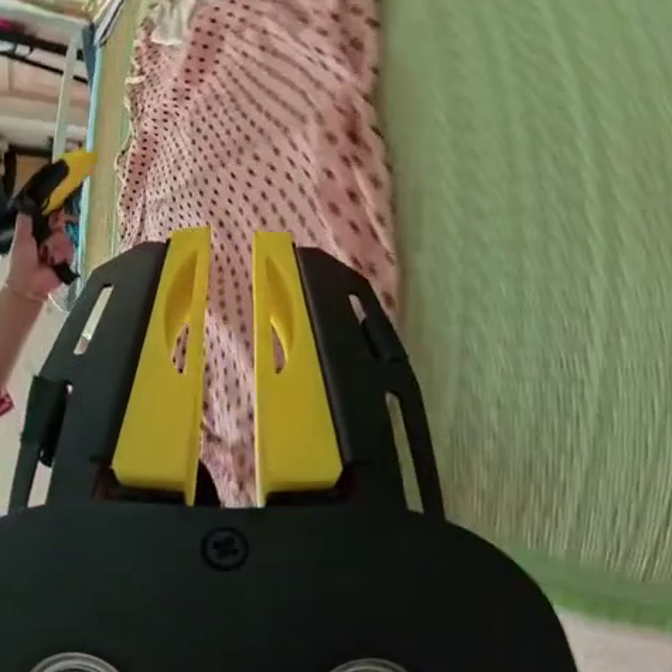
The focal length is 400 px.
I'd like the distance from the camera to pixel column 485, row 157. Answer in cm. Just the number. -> 19.9
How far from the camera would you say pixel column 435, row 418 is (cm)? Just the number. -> 23.4
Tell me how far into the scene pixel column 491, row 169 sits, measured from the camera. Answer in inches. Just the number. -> 7.8
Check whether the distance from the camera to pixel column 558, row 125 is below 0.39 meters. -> Yes.
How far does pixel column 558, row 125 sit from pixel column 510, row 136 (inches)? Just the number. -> 1.1
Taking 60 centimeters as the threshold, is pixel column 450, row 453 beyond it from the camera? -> No.
